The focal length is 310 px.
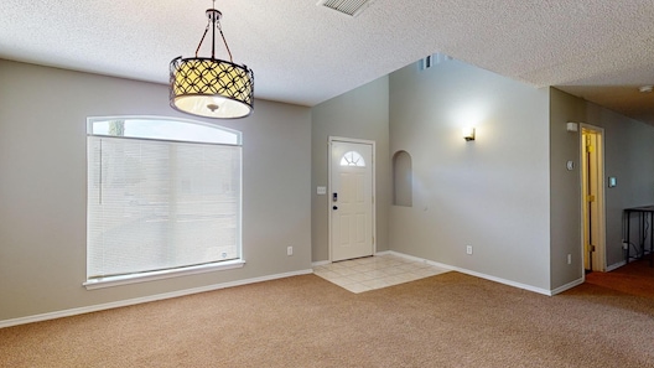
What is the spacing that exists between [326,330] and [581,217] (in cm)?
381

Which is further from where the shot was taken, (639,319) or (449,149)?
(449,149)

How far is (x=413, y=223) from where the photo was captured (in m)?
5.57

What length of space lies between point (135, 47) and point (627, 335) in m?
4.89

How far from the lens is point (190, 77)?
1.57 m

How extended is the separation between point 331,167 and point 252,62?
2583 mm

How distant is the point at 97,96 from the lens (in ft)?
10.2

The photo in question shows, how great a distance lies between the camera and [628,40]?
8.83 feet

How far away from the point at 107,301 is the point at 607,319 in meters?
5.01

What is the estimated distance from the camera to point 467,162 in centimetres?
474

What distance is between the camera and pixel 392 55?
2.87 metres

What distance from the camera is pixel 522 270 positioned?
4.13m

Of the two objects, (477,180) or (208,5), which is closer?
(208,5)

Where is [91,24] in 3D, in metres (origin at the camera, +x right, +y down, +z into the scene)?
(-1.74, -1.17, 2.18)

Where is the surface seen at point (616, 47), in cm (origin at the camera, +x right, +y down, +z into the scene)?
(241, -114, 283)

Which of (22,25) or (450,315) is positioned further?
(450,315)

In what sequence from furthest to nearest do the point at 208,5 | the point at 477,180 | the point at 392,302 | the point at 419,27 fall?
the point at 477,180 → the point at 392,302 → the point at 419,27 → the point at 208,5

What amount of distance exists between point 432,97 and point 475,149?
115 centimetres

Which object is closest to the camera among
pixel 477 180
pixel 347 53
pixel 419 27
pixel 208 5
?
pixel 208 5

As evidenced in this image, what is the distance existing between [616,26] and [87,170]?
4.74 metres

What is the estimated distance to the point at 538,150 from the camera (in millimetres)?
3978

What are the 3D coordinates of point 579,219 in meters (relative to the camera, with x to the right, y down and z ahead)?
(3.26, 0.47, 4.36)

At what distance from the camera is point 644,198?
6.17 metres
